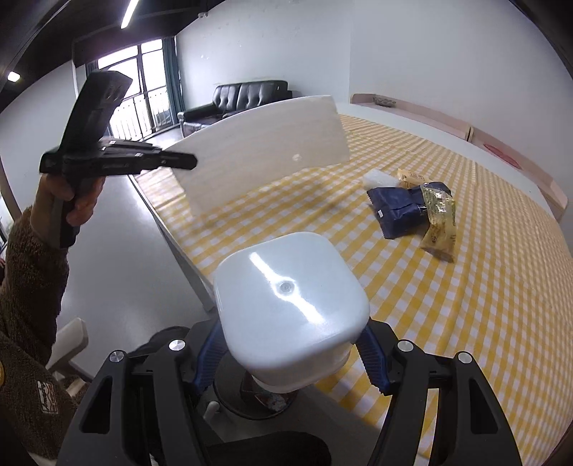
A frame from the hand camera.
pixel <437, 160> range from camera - 46.3 centimetres
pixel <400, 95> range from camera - 120.7 centimetres
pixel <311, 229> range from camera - 24.9 centimetres
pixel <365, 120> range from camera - 72.9 centimetres
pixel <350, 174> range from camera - 35.7 centimetres
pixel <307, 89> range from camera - 198.5 centimetres
